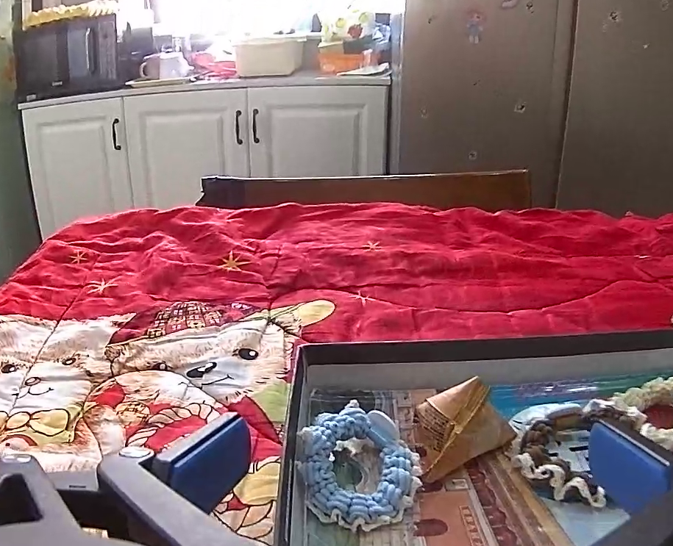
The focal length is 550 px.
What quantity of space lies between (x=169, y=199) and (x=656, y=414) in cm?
179.0

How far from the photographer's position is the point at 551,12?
120.6cm

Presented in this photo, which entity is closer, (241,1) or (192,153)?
(192,153)

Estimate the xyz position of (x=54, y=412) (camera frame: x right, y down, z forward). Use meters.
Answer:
(-0.189, 0.089, 0.320)

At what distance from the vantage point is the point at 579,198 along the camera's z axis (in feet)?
4.609

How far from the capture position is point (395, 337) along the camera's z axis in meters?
0.394

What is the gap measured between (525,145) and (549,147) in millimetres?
67

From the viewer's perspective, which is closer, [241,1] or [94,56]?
[94,56]

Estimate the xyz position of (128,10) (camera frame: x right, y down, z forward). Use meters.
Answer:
(-0.815, -0.972, 1.789)

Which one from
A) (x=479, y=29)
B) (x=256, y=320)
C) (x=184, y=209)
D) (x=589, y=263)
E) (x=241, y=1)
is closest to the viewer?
(x=256, y=320)

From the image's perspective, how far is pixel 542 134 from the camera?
134.7 centimetres

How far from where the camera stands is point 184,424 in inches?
12.29

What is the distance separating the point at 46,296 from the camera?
0.454 m

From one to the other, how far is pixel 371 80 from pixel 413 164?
41.2cm

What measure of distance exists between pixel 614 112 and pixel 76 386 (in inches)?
56.10

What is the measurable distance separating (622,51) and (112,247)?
1323 mm

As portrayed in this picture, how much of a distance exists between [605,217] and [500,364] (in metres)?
0.357

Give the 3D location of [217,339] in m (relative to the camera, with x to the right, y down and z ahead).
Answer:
(-0.087, 0.047, 0.390)

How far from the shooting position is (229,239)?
0.528 metres

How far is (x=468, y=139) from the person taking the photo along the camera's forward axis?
1.369m

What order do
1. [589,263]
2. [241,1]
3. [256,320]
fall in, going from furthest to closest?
[241,1] > [589,263] > [256,320]

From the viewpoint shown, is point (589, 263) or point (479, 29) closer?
point (589, 263)

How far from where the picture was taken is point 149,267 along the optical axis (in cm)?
49.2
